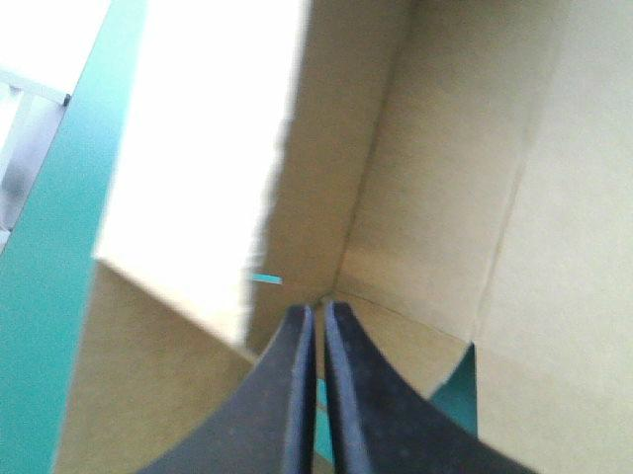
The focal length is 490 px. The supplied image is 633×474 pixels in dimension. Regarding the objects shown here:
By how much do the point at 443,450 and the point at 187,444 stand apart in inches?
1.30

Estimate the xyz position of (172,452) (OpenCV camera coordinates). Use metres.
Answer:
(-0.018, 0.031, 0.063)

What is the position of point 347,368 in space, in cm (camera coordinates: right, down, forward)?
(0.6, 2.7, 8.6)

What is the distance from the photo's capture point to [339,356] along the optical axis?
0.091 m

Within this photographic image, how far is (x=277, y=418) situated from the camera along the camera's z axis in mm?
71

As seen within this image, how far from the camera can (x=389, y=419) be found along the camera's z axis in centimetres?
7.0

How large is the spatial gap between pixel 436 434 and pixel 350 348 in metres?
0.029

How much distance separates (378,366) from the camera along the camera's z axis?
0.087 meters

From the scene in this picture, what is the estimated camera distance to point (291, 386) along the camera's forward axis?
81 mm

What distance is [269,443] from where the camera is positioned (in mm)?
65

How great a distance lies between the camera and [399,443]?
64 millimetres

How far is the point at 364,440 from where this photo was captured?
6.4 cm

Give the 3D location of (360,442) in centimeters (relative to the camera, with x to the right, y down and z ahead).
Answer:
(0.6, 3.0, 6.5)

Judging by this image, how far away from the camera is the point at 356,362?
0.087m
